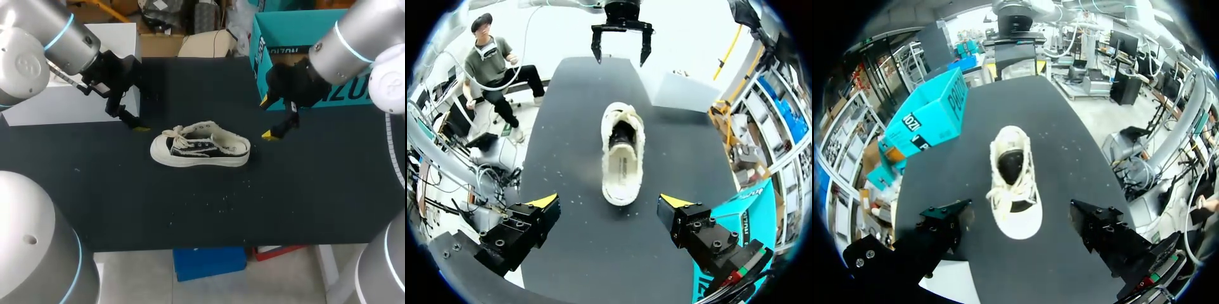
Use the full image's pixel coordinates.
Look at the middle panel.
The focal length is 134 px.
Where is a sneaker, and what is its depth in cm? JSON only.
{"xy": [622, 156], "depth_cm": 29.5}
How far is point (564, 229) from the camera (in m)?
0.231
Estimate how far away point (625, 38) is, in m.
1.045
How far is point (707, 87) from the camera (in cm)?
34.7
